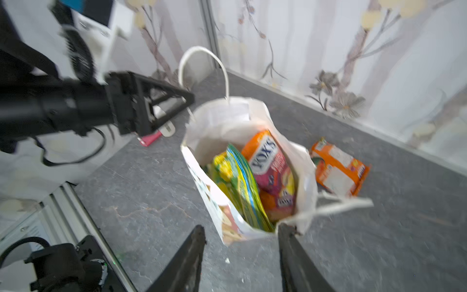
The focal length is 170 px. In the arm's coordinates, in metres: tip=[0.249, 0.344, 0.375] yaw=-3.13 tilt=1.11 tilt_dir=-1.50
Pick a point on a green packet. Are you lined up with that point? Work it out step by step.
Green packet: pixel (229, 170)
Going straight down, the gripper lands at: (257, 262)
Gap right in the image ≈ -0.027 m
Gap up in the image ≈ 0.100 m
Image right, in the arm's axes = (cos(yaw), sin(yaw)) = (cos(-3.13), sin(-3.13)) = (-1.000, -0.012)
Image up, in the arm's axes = (-sin(yaw), cos(yaw)) = (0.012, -1.000)
Move = gap right × image right + gap up × image up = -0.027 × (-1.000, -0.012) + 0.100 × (0.012, -1.000) = (0.028, -0.100) m
New position = tip + move = (0.249, 0.344) + (0.028, -0.100) = (0.277, 0.244) m
Length of the move = √(0.028² + (-0.100)²) = 0.104 m
Lined up (within 0.02 m)? 0.104 ≥ 0.02, so no
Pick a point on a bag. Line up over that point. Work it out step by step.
Bag: pixel (227, 120)
Going straight down, the gripper lands at: (257, 262)
Gap right in the image ≈ -0.036 m
Gap up in the image ≈ 0.220 m
Image right, in the arm's axes = (cos(yaw), sin(yaw)) = (cos(-3.13), sin(-3.13)) = (-1.000, -0.012)
Image up, in the arm's axes = (-sin(yaw), cos(yaw)) = (0.012, -1.000)
Move = gap right × image right + gap up × image up = -0.036 × (-1.000, -0.012) + 0.220 × (0.012, -1.000) = (0.039, -0.220) m
New position = tip + move = (0.249, 0.344) + (0.039, -0.220) = (0.288, 0.124) m
Length of the move = √(0.039² + (-0.220)²) = 0.223 m
Lined up to begin with (within 0.02 m)? 0.223 ≥ 0.02, so no
